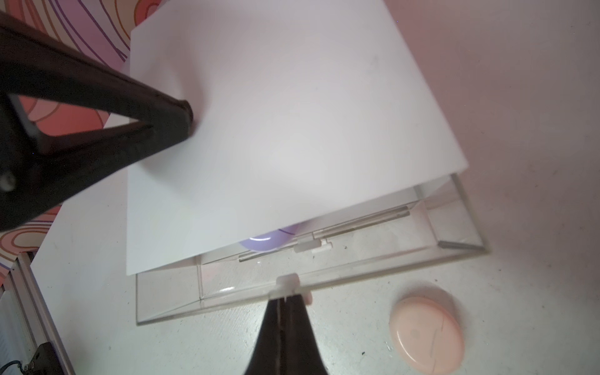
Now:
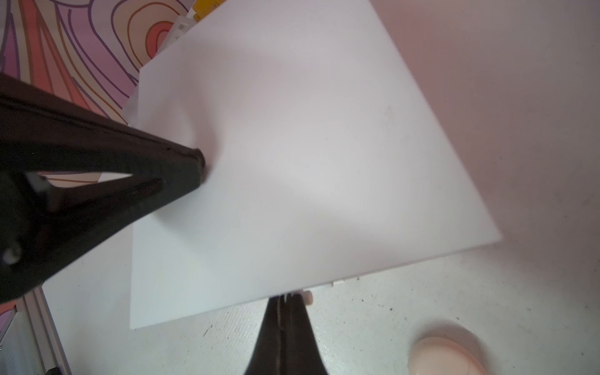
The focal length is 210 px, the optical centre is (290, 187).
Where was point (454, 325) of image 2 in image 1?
[432, 287]
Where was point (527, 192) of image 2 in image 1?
[503, 164]
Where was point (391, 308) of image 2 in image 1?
[376, 274]
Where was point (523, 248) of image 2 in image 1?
[497, 216]
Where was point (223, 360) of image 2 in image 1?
[216, 327]
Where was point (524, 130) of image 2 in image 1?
[505, 107]
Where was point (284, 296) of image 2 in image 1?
on the gripper
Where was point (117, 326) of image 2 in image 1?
[109, 300]
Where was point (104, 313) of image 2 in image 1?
[96, 288]
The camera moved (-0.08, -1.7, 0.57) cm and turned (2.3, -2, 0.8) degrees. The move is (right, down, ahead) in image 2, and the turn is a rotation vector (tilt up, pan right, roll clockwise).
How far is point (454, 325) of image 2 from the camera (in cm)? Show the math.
Same point in image 1: (432, 287)
Lens distortion: small, but non-square pixels can throw off triangulation
Estimated depth ≈ 16.4 cm
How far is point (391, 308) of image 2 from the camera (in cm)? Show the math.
Same point in image 1: (376, 274)
Lens distortion: small, but non-square pixels can throw off triangulation
Estimated depth ≈ 18.2 cm
